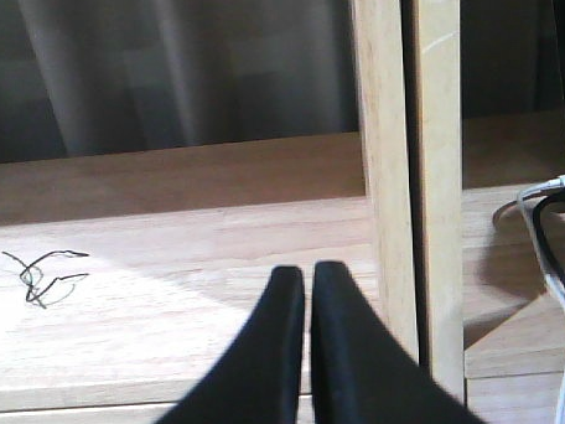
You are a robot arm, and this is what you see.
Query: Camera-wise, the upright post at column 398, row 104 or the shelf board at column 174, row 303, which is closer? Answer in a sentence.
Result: Pretty sure it's the upright post.
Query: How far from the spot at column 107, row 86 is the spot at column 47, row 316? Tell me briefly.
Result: Approximately 325 mm.
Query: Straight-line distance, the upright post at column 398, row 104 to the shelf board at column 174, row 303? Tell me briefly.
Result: Roughly 211 mm.
